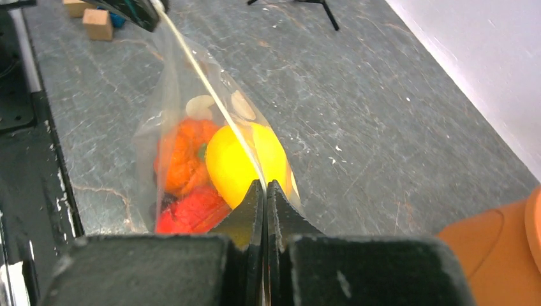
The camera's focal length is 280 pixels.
Which is nearer to us in this shot, the point at (487, 289) or the point at (106, 20)?
a) the point at (106, 20)
b) the point at (487, 289)
b) the point at (487, 289)

Report the depth value at the point at (35, 127).
a) 6.3 in
b) 56.6 in
c) 27.3 in
d) 13.2 in
d) 13.2 in

Which has more distance from the camera: the point at (268, 90) or the point at (437, 36)?
a) the point at (437, 36)
b) the point at (268, 90)
a) the point at (437, 36)

